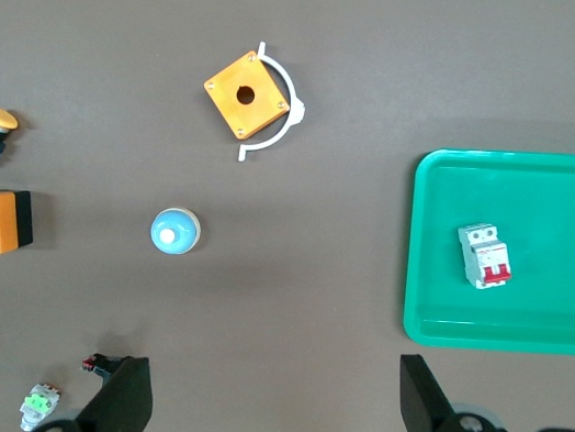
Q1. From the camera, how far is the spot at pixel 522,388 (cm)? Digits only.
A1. 59.2

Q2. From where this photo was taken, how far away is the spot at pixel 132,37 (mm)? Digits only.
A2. 558

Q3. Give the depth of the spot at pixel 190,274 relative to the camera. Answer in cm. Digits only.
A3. 60.6

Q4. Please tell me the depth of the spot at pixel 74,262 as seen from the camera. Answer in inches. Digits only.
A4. 24.3

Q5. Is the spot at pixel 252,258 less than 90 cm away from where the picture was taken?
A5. yep

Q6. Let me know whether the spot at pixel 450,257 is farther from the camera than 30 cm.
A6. yep

